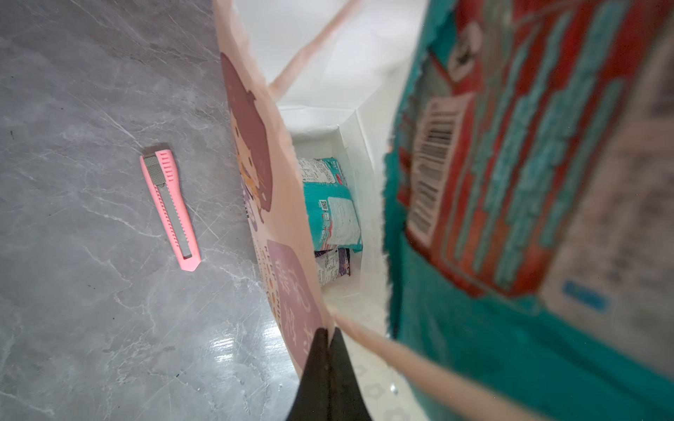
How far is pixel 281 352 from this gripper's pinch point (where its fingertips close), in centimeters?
29.5

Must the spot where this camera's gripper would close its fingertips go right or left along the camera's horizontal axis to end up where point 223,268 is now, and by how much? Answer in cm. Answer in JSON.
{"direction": "left", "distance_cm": 14.1}

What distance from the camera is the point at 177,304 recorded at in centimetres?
30.2

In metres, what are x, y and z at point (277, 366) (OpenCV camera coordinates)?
(-0.073, 0.214, 0.340)

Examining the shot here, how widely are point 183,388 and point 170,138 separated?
299 mm

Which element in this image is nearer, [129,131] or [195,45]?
[129,131]

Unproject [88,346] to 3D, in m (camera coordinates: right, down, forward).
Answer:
(-0.279, 0.152, 0.274)

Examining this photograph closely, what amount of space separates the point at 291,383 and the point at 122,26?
49.0 centimetres

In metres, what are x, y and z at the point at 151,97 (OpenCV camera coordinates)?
(-0.219, -0.126, 0.293)

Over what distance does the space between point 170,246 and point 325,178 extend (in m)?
0.212

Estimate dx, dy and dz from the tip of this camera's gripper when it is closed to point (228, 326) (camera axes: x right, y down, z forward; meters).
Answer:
(-0.135, 0.101, 0.226)

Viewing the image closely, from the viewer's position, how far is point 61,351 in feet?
0.874

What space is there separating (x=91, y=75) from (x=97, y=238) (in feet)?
0.583

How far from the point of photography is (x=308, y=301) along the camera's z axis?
0.351 ft

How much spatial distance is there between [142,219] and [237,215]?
0.357 feet

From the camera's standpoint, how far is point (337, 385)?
66 millimetres

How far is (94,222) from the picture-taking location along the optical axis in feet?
0.905

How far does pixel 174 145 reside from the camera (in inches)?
11.83

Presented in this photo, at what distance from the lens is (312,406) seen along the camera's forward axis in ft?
0.197

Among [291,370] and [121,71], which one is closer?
[121,71]

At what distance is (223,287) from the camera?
318 mm

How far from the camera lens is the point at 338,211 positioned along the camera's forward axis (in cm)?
30.1

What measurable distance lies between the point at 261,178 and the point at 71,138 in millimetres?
311

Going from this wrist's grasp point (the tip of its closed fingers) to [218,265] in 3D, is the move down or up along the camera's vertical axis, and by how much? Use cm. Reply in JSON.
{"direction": "down", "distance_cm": 2.3}
